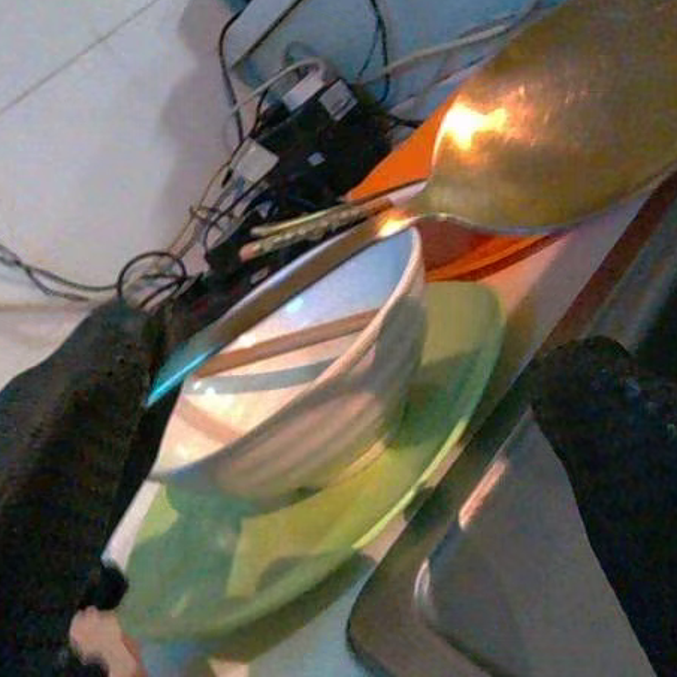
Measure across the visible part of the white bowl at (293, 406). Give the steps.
Physical span ≈ 11.1 cm
Endpoints: (186, 486), (423, 312)
Span in the image = √((423 - 186)² + (486 - 312)²) = 294 px
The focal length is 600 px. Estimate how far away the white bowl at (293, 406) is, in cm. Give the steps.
Distance from the camera = focal length × physical span / span in the image = 600 × 11.1 / 294 = 22.7 cm
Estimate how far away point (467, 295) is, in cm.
28.6
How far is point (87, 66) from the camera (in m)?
0.777
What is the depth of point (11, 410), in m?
0.067
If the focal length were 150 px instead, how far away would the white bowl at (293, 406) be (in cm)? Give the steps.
Distance from the camera = focal length × physical span / span in the image = 150 × 11.1 / 294 = 5.7 cm
